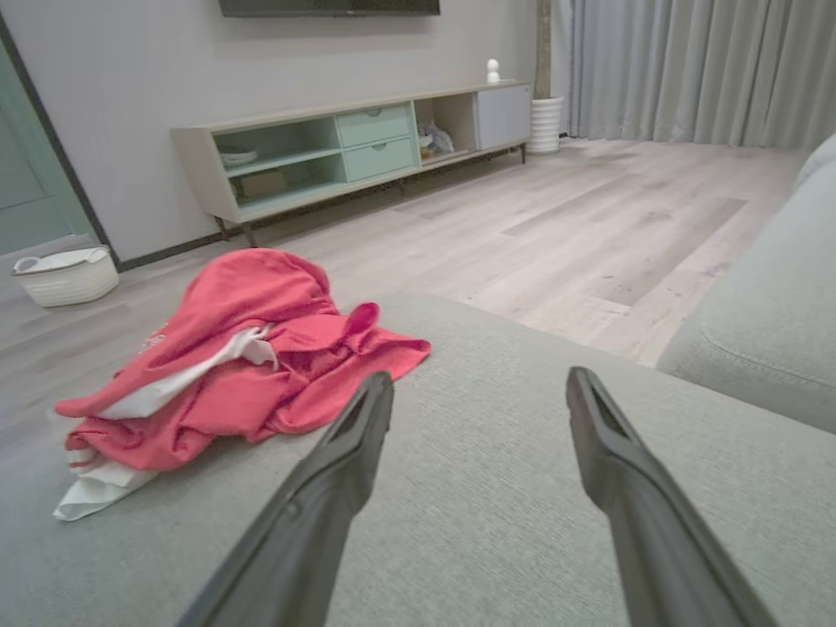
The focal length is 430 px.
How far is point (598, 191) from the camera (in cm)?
227.5
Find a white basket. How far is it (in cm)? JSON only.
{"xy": [68, 274], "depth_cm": 151.7}
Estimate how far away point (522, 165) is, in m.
2.972
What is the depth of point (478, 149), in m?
2.618
